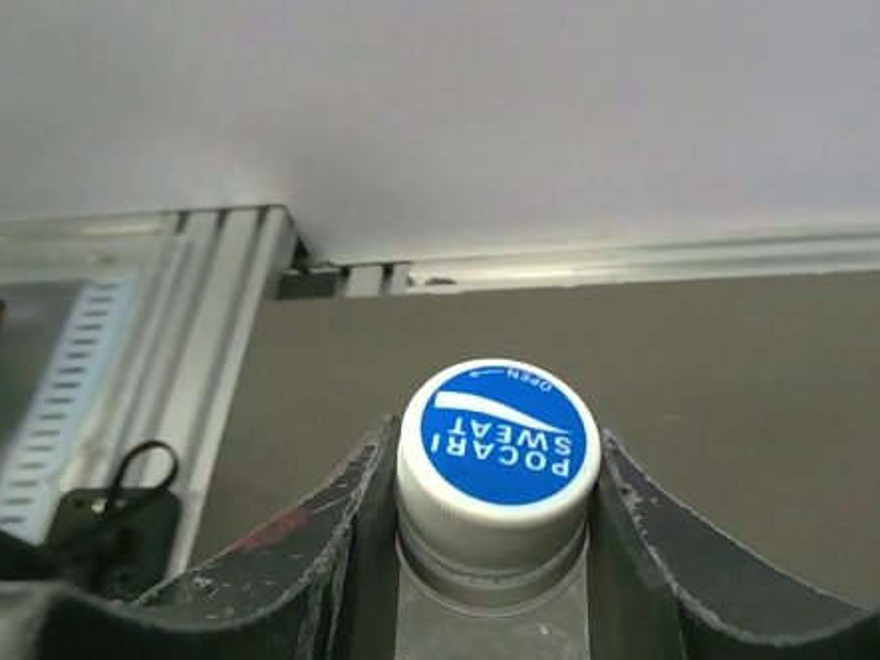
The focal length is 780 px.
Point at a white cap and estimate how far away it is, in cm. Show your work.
Location: (501, 442)
Edges: (480, 606), (511, 360)
Apparent size = sqrt((511 - 480)^2 + (606 - 360)^2) = 248 px
True size: about 3.9 cm
Distance from the camera = focal length * true size / apparent size = 780 * 3.9 / 248 = 12.3 cm
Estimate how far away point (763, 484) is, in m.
0.39
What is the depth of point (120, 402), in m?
0.46
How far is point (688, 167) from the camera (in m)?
0.49
